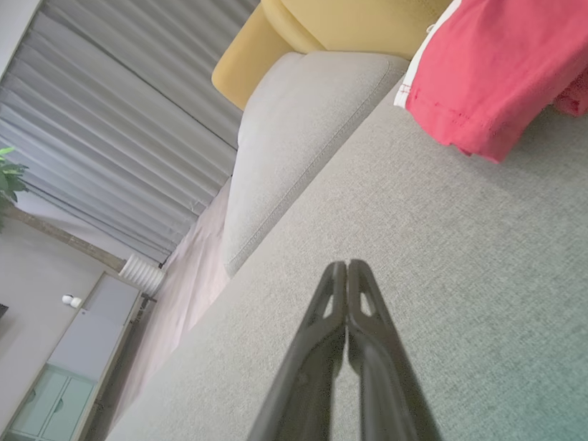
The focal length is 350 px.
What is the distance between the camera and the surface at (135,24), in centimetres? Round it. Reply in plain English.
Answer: The surface at (135,24) sits 339 cm from the camera.
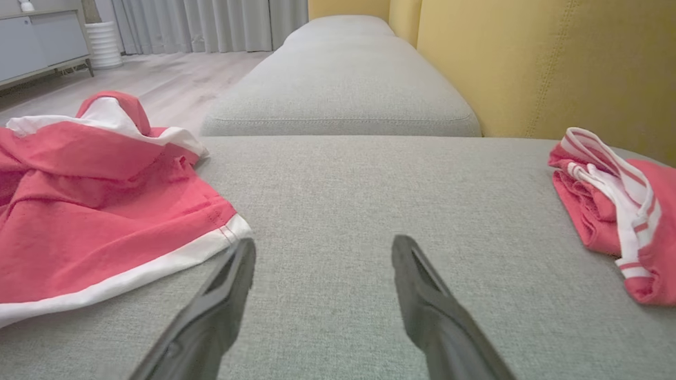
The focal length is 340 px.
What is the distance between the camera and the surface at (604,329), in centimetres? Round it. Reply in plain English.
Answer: The surface at (604,329) sits 19 cm from the camera.
